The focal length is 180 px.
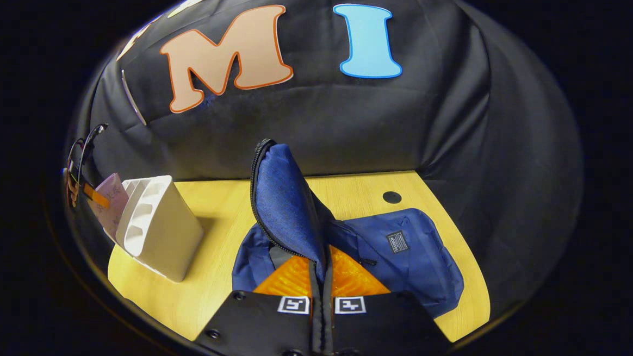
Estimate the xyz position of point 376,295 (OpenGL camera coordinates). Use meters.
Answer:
(0.029, -0.066, -0.063)

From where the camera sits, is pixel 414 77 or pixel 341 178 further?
pixel 341 178

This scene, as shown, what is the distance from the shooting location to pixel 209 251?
34.3 centimetres

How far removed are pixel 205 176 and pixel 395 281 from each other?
0.718 metres

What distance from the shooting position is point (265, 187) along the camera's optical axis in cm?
11.5

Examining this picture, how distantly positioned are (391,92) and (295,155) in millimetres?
348

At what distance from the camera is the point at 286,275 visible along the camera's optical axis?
0.092 m

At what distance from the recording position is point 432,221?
29.4cm

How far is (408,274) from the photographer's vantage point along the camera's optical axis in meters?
0.221

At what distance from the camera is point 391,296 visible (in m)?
0.060

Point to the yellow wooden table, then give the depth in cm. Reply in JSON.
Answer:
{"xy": [216, 259], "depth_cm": 32.2}

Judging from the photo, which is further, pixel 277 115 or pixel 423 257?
pixel 277 115

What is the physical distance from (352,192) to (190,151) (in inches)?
23.14

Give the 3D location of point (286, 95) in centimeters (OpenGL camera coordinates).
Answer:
(-7.9, 23.5, -38.8)

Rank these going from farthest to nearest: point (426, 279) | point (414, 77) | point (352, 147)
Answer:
point (352, 147) → point (414, 77) → point (426, 279)

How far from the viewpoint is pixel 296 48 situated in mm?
294

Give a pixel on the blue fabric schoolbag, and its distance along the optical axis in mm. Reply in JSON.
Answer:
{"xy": [357, 248], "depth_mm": 291}

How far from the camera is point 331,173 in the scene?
581 mm

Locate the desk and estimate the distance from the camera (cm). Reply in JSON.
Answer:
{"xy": [357, 194], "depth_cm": 49.9}

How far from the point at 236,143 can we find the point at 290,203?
1.519 feet
